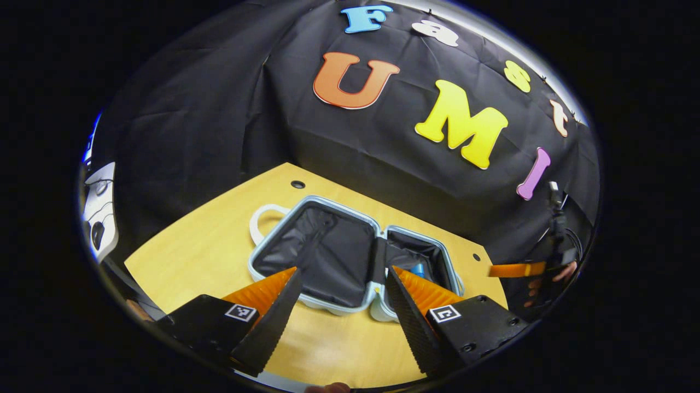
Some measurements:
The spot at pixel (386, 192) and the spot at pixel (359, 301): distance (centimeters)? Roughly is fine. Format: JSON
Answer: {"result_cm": 50}
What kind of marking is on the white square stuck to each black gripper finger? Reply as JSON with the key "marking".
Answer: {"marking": "black-and-white fiducial tag pattern"}
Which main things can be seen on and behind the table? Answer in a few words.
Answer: Open suitcase, black cloth backdrop, colourful letters
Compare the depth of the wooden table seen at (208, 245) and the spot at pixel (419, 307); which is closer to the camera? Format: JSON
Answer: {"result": "spot at pixel (419, 307)"}
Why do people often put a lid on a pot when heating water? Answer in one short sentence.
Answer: A lid traps heat so the water boils faster.
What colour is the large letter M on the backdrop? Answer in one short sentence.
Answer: The letter M is yellow.
